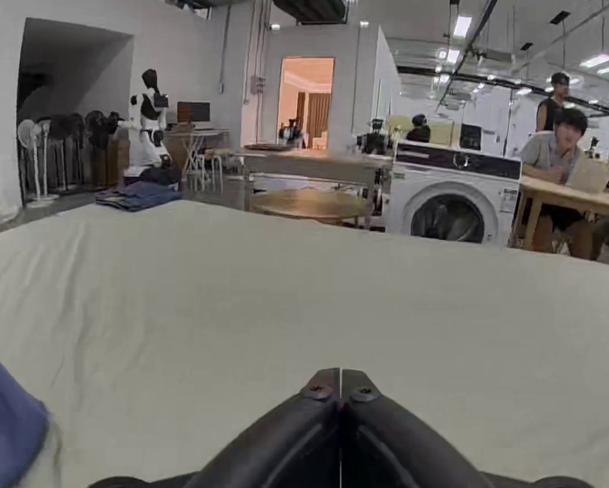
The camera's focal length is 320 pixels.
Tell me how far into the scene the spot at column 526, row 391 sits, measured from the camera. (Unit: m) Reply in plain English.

It's about 0.32 meters away.

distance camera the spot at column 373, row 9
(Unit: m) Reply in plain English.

About 7.36 meters from the camera.

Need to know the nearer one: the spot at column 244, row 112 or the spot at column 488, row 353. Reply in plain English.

Looks like the spot at column 488, row 353.

